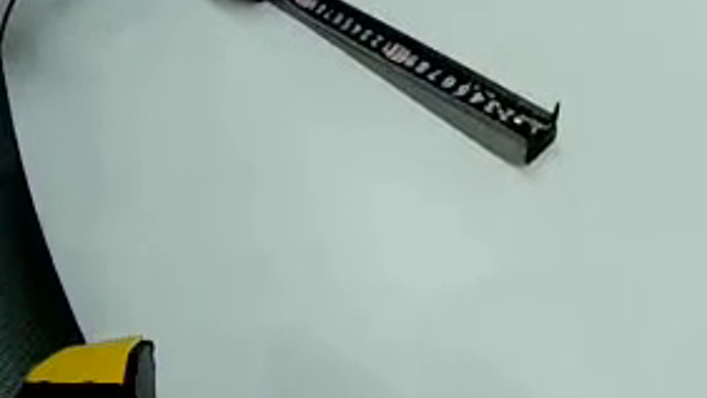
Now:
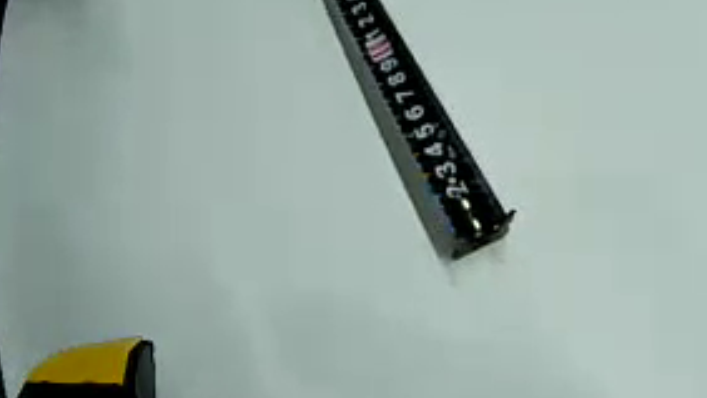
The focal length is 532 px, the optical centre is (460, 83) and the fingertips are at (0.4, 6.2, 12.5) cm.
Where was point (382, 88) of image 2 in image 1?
[414, 77]
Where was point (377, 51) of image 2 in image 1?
[397, 56]
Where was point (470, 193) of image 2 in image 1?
[518, 113]
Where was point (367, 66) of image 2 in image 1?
[394, 67]
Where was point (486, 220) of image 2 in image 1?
[540, 123]
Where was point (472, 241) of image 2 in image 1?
[535, 143]
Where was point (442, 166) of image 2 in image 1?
[488, 105]
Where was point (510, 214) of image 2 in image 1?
[554, 113]
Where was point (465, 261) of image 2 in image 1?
[535, 163]
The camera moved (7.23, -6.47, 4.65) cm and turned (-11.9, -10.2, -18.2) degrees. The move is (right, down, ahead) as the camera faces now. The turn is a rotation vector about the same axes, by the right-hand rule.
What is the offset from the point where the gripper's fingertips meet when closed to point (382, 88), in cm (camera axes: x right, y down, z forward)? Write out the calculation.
Same point in image 1: (414, 77)
Lens distortion: small
Corrected for the turn = (414, 77) rotated by (11.9, 10.2, 18.2) degrees = (530, -33)
Shift in x = 530 - 382 = 148 px
Pixels from centre = 530 - 460 = 70 px
Depth = (focal length · move right - pixels from centre · move ahead) / shift = (532 · 7.23 - 70 · 4.65) / 148 = (3846.36 - 325.5) / 148 = 3520.86 / 148 = 23.8 cm
Right of the camera = (x - centre x) · depth / focal length = (382 - 460) · 23.8 / 532 = -3.5 cm
Down from the camera = (y - centre y) · depth / focal length = (88 - 83) · 23.8 / 532 = 0.2 cm
From the fingertips = (right, down, depth) - fingertips = (-3.5, 0.2, 23.8) - (0.4, 6.2, 12.5) = (-3.9, -6.0, 11.3) cm
If I closed now, would that point be between the fingertips? no
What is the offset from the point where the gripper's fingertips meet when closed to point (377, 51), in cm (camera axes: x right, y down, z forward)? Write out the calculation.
Same point in image 1: (397, 56)
Lens distortion: small
Corrected for the turn = (397, 56) rotated by (11.9, 10.2, 18.2) degrees = (520, -60)
Shift in x = 520 - 377 = 143 px
Pixels from centre = 520 - 460 = 60 px
Depth = (focal length · move right - pixels from centre · move ahead) / shift = (532 · 7.23 - 60 · 4.65) / 143 = (3846.36 - 279) / 143 = 3567.36 / 143 = 24.9 cm
Right of the camera = (x - centre x) · depth / focal length = (377 - 460) · 24.9 / 532 = -3.9 cm
Down from the camera = (y - centre y) · depth / focal length = (51 - 83) · 24.9 / 532 = -1.5 cm
From the fingertips = (right, down, depth) - fingertips = (-3.9, -1.5, 24.9) - (0.4, 6.2, 12.5) = (-4.3, -7.7, 12.4) cm
If I closed now, would that point be between the fingertips? no
